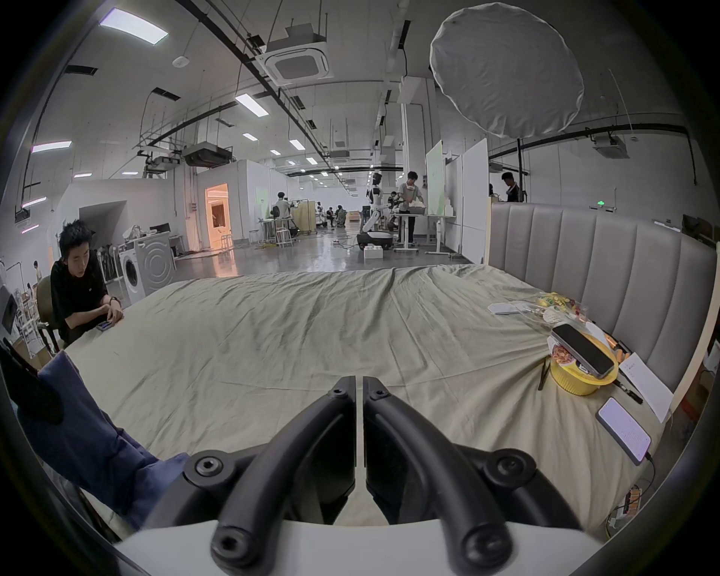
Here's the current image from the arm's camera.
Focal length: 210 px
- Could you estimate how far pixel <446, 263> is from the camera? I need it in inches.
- About 125.2in.
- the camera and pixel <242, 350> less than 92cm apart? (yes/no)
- Yes.
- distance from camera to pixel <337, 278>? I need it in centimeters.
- About 93.3cm.
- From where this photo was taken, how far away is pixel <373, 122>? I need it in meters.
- About 6.017m.
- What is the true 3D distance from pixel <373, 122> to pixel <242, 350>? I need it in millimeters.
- About 8231mm.
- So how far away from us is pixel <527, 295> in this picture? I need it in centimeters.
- About 62.3cm.
